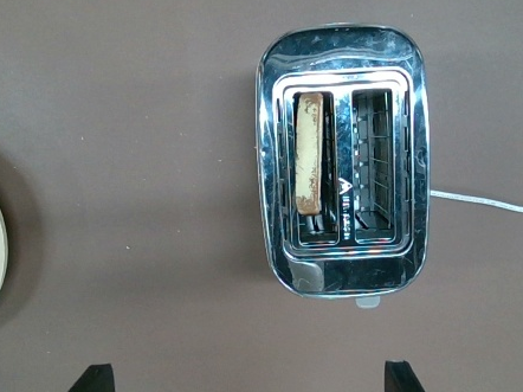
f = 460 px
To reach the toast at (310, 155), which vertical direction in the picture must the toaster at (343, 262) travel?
up
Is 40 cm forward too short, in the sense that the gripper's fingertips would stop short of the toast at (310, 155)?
no
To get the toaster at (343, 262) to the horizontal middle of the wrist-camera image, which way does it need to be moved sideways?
left
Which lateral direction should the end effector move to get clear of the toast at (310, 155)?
left
